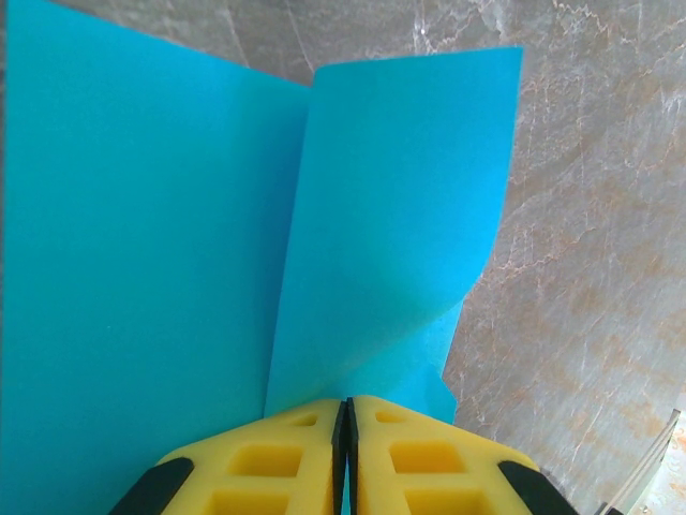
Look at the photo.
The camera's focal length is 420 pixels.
### Depth of the paper at (139, 247) from the viewer?
5.6 cm

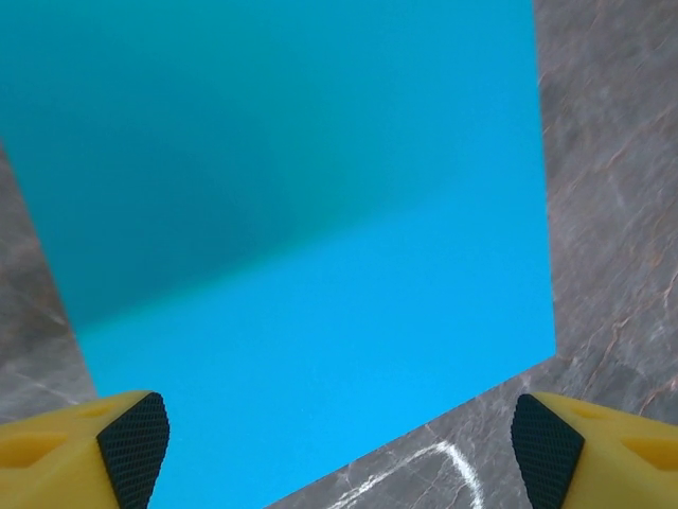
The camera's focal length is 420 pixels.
### Depth of the sheet at (308, 213) from the viewer?
14.0 cm

